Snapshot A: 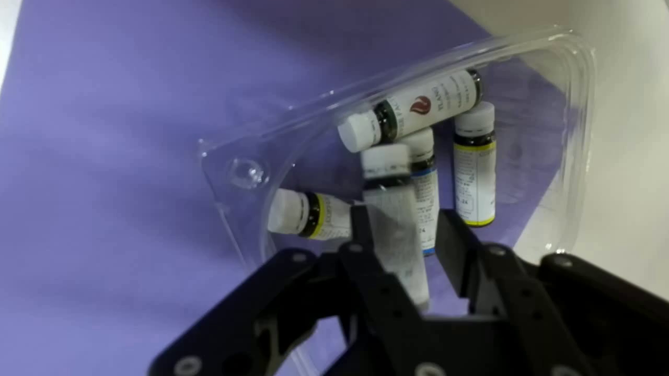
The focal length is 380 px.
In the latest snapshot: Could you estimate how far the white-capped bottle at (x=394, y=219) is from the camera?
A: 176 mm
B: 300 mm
A

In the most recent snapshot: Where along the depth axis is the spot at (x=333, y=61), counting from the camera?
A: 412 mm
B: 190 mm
B

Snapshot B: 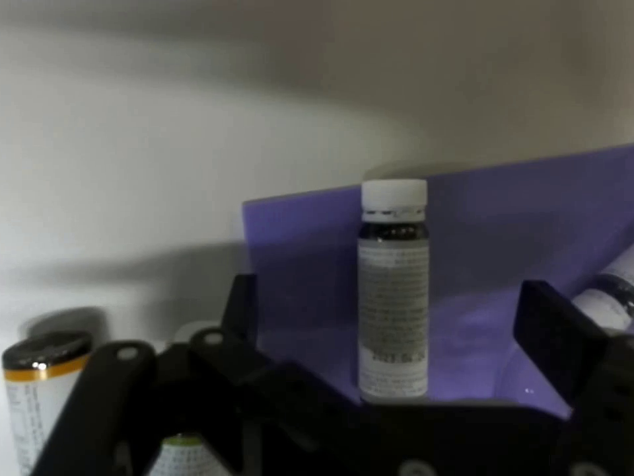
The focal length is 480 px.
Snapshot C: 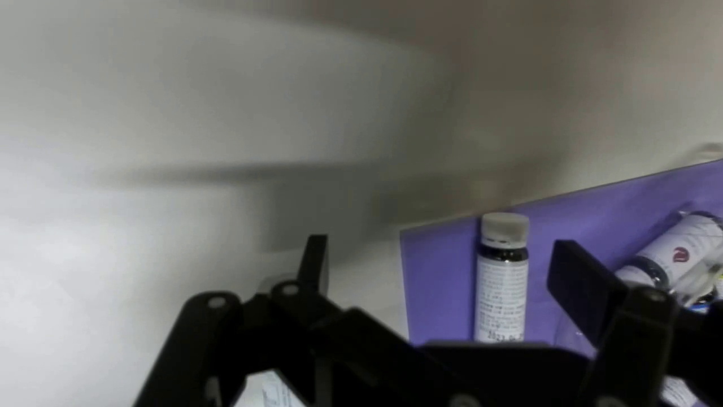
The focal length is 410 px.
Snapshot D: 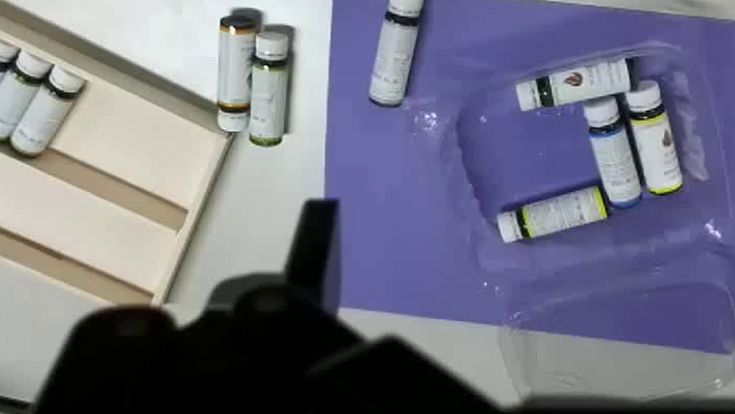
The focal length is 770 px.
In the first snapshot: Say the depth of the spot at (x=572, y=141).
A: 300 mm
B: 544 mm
A

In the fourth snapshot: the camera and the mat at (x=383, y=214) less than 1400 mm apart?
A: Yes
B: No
A

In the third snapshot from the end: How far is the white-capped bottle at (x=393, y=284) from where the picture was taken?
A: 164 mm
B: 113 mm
A

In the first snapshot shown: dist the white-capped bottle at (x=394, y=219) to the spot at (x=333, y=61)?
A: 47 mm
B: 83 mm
B

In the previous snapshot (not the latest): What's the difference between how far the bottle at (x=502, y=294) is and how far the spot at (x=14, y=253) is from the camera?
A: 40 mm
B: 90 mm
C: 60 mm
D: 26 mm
C

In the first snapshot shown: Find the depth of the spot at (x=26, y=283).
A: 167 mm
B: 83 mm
A

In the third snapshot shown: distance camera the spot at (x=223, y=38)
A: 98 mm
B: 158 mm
B

